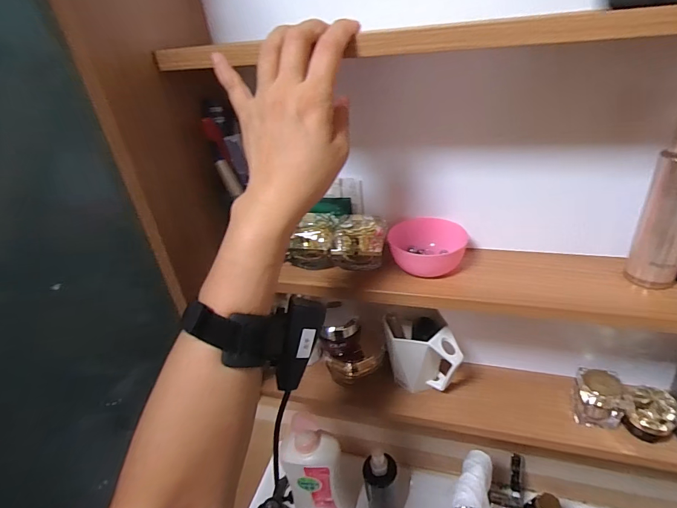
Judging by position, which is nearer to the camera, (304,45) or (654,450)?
(304,45)

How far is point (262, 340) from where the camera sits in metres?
0.281

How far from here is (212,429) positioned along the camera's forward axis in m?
0.263

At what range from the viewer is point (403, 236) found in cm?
44.8

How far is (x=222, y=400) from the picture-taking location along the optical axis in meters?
0.265

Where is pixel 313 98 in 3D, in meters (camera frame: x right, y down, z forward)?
(-0.018, -0.112, 0.274)

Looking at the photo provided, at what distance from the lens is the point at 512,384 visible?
527 mm

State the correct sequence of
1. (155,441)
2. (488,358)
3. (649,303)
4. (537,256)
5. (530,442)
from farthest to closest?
(488,358) > (530,442) > (537,256) > (649,303) > (155,441)

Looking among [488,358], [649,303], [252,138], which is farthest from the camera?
[488,358]

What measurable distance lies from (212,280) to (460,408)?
1.292 ft

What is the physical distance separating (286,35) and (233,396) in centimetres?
26.0

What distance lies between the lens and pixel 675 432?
1.406ft

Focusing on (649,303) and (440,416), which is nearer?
(649,303)

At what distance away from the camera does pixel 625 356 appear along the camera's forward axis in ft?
1.561

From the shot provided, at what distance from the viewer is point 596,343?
1.588 feet

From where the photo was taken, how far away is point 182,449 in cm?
25.6

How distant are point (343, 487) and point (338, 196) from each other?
563mm

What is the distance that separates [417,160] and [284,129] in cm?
20.2

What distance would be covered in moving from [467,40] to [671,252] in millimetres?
273

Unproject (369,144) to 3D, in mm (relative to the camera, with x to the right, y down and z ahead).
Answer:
(36, -126, 435)

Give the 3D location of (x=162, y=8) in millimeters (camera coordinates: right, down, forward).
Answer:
(-165, -231, 362)

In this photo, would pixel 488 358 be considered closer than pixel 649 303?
No

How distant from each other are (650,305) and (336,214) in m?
0.340
